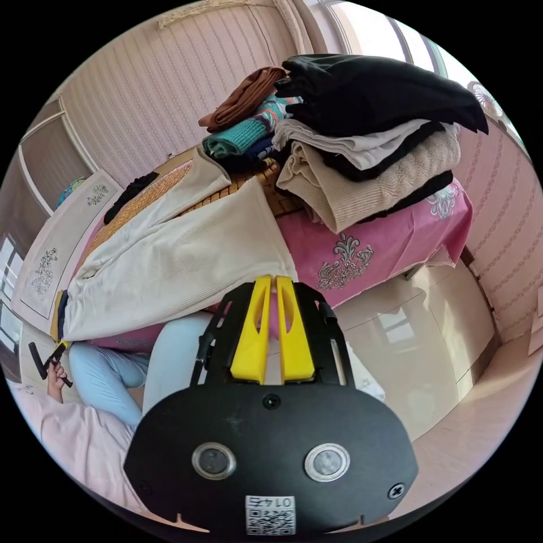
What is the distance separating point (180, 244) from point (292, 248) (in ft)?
0.609

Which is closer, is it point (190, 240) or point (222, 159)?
point (190, 240)

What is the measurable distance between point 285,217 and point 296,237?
1.60 inches

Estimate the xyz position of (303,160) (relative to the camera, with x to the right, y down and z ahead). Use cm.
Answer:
(4.2, -15.9, 17.9)

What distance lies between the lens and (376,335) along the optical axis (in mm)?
538

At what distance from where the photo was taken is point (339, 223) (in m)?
0.155

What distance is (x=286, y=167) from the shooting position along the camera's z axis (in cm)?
19.1

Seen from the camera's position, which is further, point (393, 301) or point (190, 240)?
point (393, 301)

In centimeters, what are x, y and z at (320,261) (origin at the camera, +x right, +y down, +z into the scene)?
(7.1, -2.3, 22.7)

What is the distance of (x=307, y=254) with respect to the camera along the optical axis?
221 millimetres

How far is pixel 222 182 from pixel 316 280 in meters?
0.303

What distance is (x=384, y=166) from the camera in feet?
0.379

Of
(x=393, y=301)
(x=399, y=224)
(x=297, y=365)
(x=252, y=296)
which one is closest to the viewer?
(x=297, y=365)

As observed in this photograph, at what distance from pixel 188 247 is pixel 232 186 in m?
0.198

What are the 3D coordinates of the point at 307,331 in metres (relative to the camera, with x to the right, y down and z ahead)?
(0.017, 0.027, 0.075)

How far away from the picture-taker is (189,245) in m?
0.232

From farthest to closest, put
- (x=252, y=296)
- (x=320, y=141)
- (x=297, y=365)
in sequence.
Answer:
(x=320, y=141) → (x=252, y=296) → (x=297, y=365)

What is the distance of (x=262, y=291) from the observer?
10.5 centimetres

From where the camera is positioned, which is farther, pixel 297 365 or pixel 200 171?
pixel 200 171

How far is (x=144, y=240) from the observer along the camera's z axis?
0.285 meters

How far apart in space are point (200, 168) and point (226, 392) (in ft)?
1.707

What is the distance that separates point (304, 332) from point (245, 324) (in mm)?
30

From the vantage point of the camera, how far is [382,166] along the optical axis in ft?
0.377
